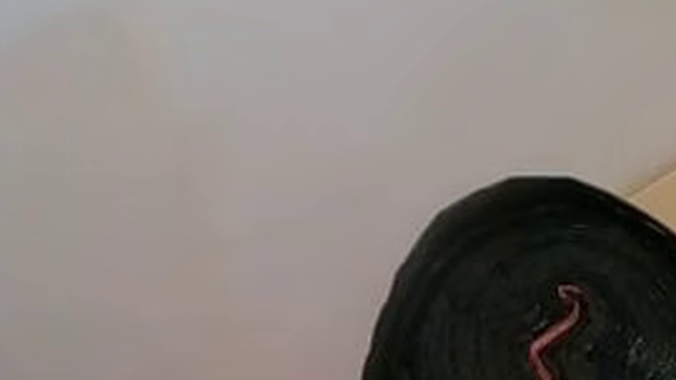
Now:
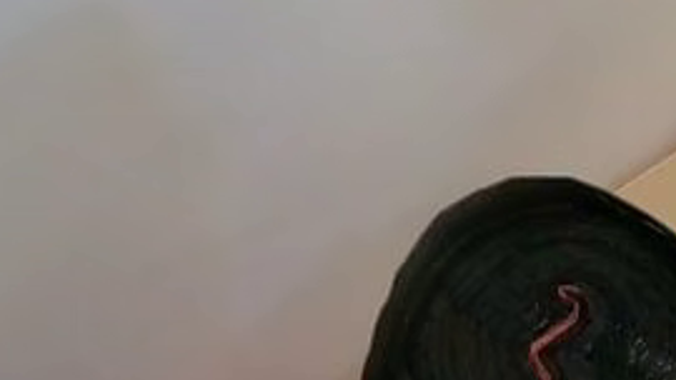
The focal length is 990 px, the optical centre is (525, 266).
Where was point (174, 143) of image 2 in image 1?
[224, 130]
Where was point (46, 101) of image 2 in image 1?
[107, 86]
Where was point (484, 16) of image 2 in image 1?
[521, 11]
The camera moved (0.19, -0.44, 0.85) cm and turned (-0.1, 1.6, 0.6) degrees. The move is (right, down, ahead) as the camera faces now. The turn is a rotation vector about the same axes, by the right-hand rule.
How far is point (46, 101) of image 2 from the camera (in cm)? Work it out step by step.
In image 1: (107, 86)
Lens distortion: small
Corrected for the turn = (107, 86) rotated by (0.1, -1.6, -0.6) degrees = (72, 87)
Disparity in x = 72 - 46 = 26 px
Pixels from centre = 72 - 525 = -453 px
Depth = (focal length · move right - pixels from centre · move ahead) / disparity = (990 · 0.19 - (-453) · 0.85) / 26 = (188.1 - (-385.05)) / 26 = 573.15 / 26 = 22.0 cm
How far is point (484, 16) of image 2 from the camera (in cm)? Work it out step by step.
In image 1: (521, 11)
Lens distortion: small
Corrected for the turn = (521, 11) rotated by (0.1, -1.6, -0.6) degrees = (491, 9)
Disparity in x = 491 - 484 = 7 px, too small to triangulate
Depth by eye ≈ 33.9 cm
